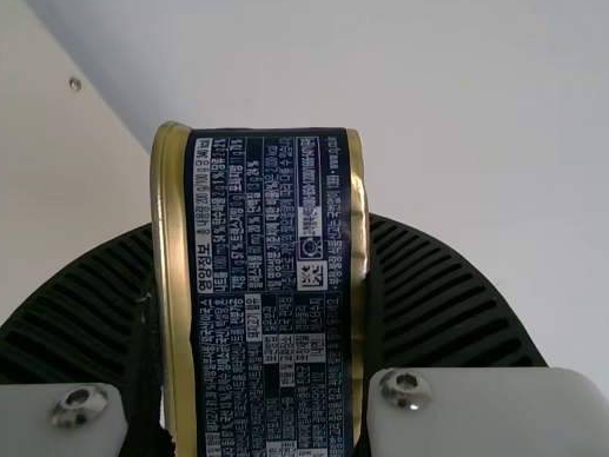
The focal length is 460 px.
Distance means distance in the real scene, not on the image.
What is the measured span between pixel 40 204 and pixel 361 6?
1.124 ft

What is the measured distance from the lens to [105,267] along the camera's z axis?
0.104 metres

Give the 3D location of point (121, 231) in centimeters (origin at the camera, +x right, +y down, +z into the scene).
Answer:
(-19.0, 0.3, 47.9)

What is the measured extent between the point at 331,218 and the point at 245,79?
429mm

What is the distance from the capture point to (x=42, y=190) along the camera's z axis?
1.331ft

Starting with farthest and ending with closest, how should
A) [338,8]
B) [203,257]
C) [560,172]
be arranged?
[560,172] → [338,8] → [203,257]

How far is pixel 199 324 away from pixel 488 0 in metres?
0.429

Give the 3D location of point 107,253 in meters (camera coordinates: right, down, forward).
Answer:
(-0.046, 0.006, 0.108)

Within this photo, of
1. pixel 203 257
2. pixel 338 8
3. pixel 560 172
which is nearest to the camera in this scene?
pixel 203 257

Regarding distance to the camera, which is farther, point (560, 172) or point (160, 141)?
point (560, 172)

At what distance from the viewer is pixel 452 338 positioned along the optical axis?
86 millimetres

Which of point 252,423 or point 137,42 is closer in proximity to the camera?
point 252,423

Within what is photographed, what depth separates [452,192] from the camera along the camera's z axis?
0.564m

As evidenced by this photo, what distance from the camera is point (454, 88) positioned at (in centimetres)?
47.1

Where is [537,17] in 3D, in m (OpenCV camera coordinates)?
(0.216, -0.196, 0.414)

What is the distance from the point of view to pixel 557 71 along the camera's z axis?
0.444 meters

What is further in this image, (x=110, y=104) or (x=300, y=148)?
(x=110, y=104)

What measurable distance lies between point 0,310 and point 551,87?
1.775 ft

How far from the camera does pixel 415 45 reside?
1.463 ft

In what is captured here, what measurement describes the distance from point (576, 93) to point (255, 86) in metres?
0.335

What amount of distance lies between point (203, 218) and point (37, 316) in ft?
0.121

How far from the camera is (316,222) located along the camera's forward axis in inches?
4.04

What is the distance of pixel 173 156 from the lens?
0.333ft
